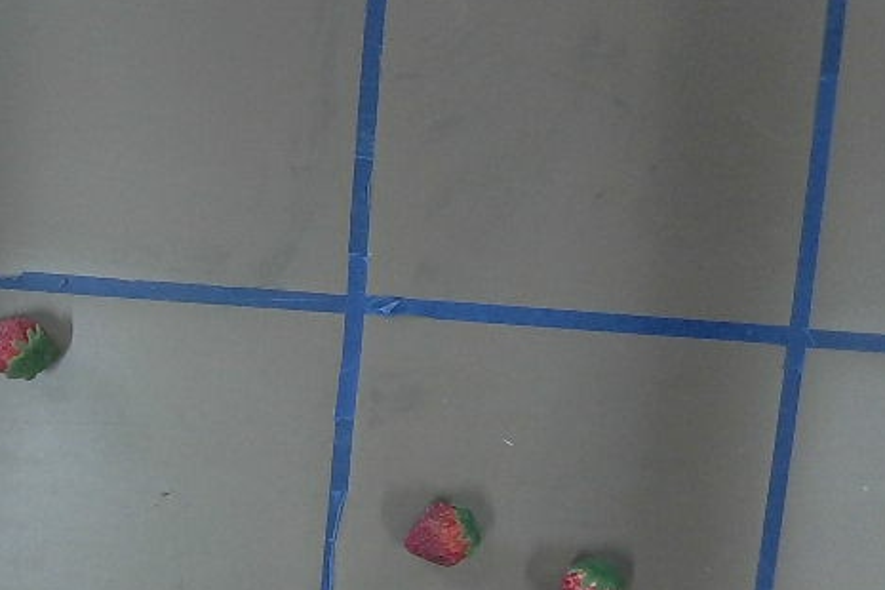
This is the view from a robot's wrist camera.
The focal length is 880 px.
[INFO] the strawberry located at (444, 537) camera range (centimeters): 44.9
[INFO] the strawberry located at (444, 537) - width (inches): 1.2
